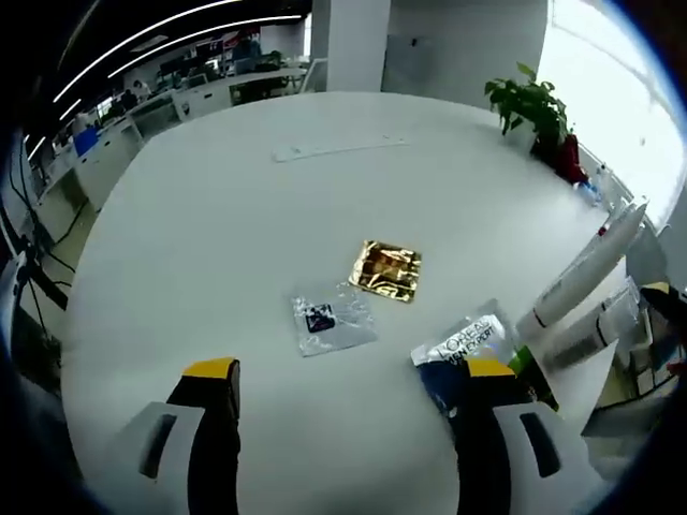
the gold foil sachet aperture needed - 6.4 cm.
